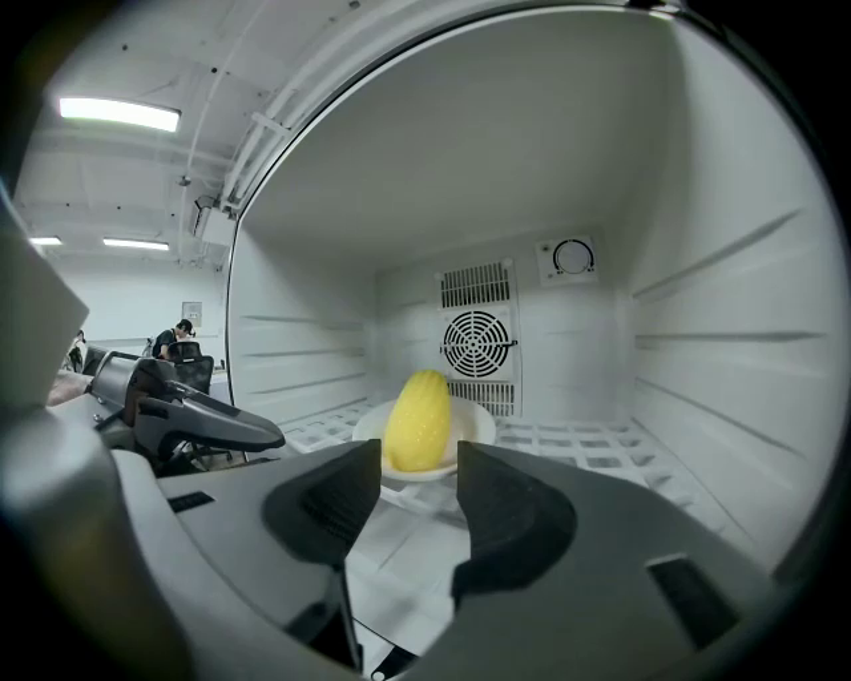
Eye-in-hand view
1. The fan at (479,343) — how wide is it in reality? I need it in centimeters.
8.1
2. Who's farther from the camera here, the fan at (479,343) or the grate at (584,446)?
fan
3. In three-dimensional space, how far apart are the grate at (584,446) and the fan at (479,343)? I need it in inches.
5.9
